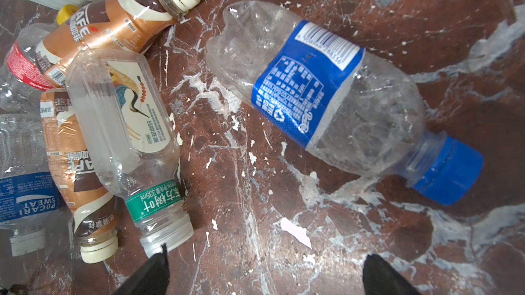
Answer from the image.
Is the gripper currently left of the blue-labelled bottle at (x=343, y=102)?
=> yes
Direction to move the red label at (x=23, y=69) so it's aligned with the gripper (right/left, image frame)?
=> right
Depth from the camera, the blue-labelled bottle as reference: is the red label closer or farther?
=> farther
